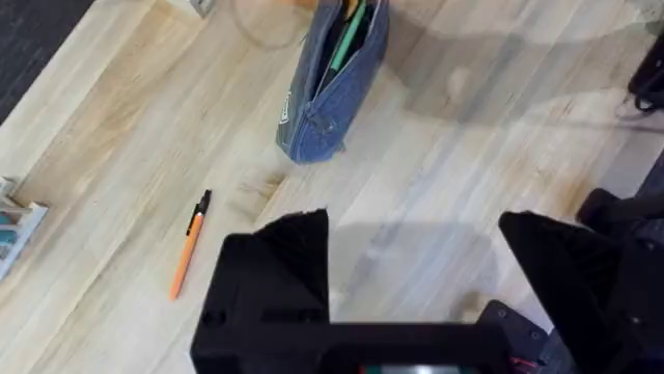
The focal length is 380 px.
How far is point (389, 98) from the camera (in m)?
0.488
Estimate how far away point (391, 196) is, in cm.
46.8
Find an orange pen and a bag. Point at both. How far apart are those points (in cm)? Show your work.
Orange pen: at (189, 244), depth ≈ 48.4 cm
Bag: at (334, 84), depth ≈ 41.0 cm
Gap in the image plane ≈ 26.1 cm
Depth gap = 48.4 - 41.0 = 7.4 cm
Total distance = √(gap in the image plane² + depth gap²) = √(26.1² + 7.4²) = 27.1 cm
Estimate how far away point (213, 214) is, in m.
0.494
